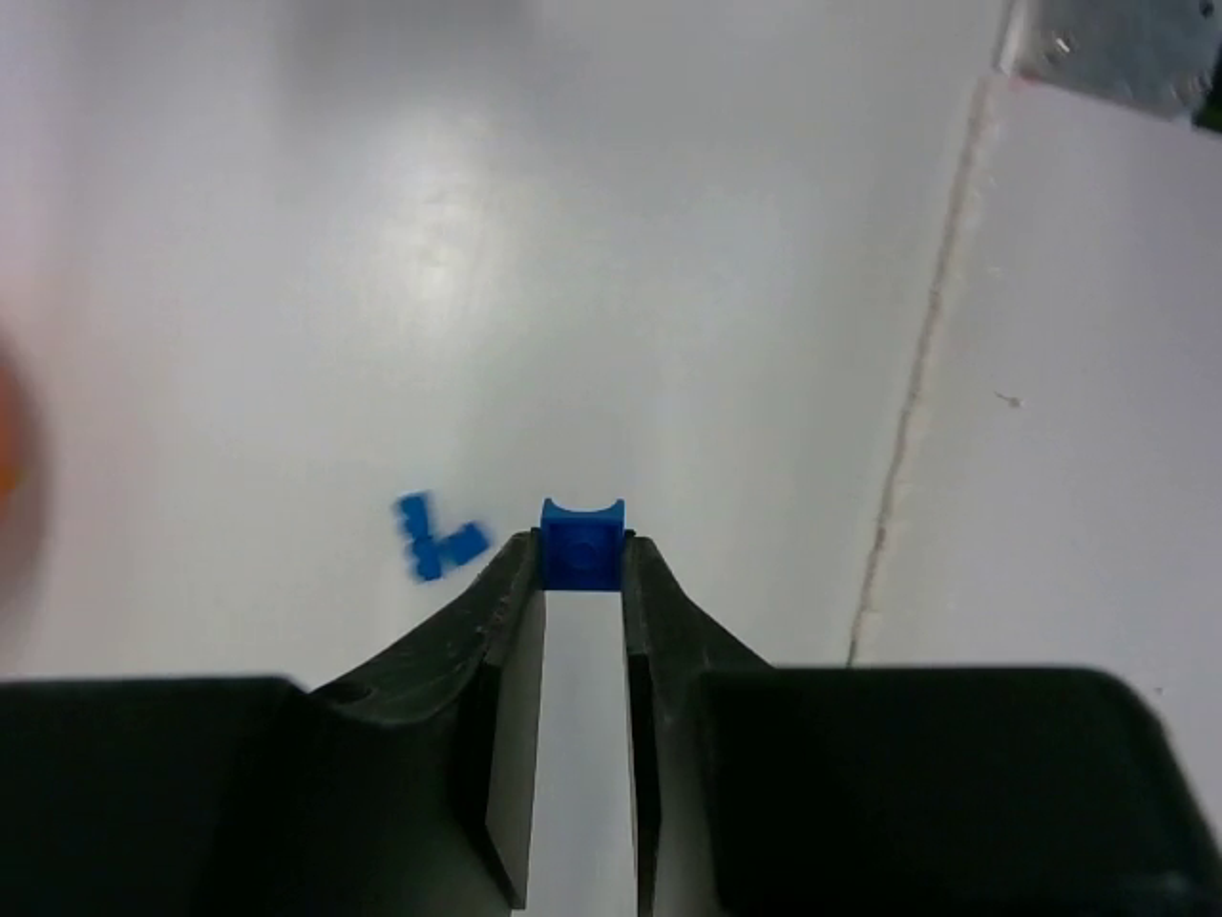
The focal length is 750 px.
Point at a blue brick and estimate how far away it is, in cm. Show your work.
Pixel: (583, 543)
Edge pixels: (540, 544), (620, 546)
Size in pixels = sqrt((620 - 540)**2 + (546 - 544)**2) = 80 px
Actual size ~ 1.5 cm
Distance = focal length * actual size / size in pixels = 750 * 1.5 / 80 = 14.1 cm
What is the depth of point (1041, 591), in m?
0.32
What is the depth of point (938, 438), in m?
0.30
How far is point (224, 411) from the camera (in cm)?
26.3
